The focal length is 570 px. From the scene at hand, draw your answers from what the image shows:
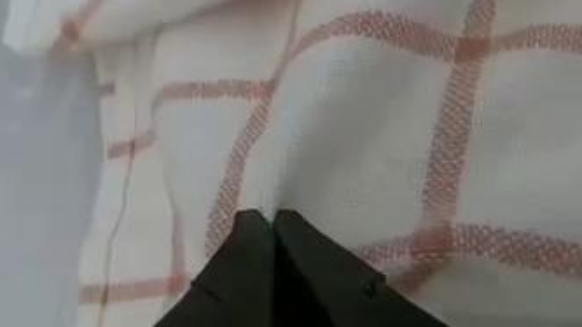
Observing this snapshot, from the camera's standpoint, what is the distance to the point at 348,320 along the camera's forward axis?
0.067 metres

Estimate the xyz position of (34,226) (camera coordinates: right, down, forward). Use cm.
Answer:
(-10.9, 2.7, 22.8)

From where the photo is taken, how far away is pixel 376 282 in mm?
77

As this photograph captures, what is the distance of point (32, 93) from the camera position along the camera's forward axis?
0.243m

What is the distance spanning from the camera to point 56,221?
22.5 centimetres

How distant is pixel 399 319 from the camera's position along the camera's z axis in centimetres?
6.7

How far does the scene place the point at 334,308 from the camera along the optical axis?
0.071 meters

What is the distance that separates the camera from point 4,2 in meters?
0.260

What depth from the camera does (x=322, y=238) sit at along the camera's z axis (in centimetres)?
9.3

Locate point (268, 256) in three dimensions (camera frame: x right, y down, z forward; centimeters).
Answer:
(-0.4, 1.4, 8.5)

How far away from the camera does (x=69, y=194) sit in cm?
22.6

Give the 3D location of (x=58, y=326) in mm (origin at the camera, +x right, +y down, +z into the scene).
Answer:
(-92, 64, 215)
